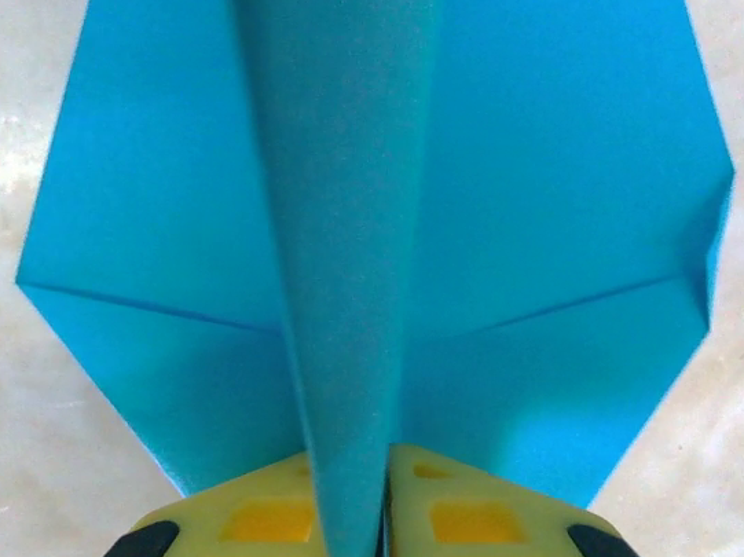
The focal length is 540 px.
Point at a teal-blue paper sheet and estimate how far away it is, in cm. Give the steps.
Position in the image: (413, 217)
Edge pixels: (19, 266), (715, 266)
Apparent size = 715 − 19 = 696 px
True size ≈ 11.5 cm
Depth = focal length × true size / apparent size = 540 × 11.5 / 696 = 8.9 cm
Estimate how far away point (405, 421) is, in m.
0.093
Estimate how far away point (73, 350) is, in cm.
8.2
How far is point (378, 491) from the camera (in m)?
0.077
